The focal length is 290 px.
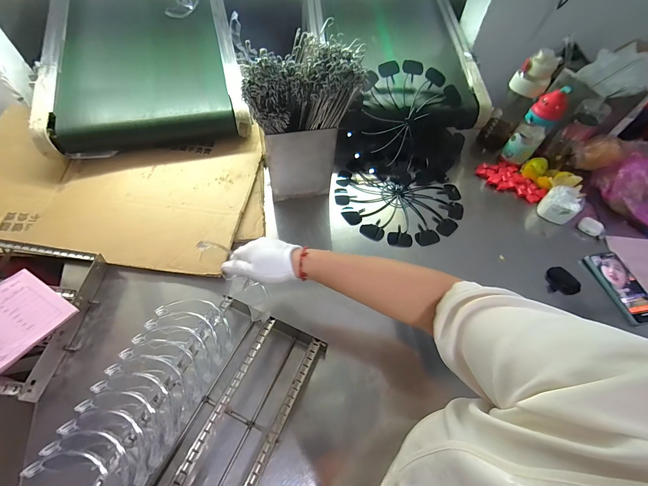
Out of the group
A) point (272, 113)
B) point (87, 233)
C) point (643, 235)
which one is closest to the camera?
point (272, 113)

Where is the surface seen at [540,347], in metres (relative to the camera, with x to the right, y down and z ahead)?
(0.183, 0.088, 0.243)

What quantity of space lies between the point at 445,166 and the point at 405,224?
0.283m

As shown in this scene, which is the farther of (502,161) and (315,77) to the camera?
(502,161)

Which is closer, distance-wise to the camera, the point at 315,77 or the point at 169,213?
the point at 315,77

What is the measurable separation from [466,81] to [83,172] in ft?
3.454

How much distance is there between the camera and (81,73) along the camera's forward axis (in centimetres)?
74.6

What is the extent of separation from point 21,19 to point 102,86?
0.299m

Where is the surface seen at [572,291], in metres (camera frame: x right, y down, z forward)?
(0.542, 0.105, 0.629)

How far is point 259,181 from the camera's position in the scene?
74.0 centimetres

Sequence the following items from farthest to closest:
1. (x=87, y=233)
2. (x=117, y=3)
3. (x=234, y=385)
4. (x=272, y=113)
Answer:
(x=117, y=3) > (x=87, y=233) > (x=272, y=113) > (x=234, y=385)

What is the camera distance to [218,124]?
754 millimetres

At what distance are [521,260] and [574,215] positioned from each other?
17.7cm

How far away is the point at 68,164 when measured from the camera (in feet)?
2.351

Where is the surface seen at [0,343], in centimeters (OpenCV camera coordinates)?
(-48.9, 15.1, 43.6)

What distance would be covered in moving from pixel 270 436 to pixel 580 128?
95.8 centimetres

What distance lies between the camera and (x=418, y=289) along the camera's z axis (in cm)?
38.1

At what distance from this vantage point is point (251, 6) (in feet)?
3.053

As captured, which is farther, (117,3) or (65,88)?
(117,3)

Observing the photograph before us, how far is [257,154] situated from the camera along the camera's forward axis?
0.774 m

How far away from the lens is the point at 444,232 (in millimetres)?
694

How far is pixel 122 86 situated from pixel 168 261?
0.507 m

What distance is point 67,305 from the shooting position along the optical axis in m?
0.485
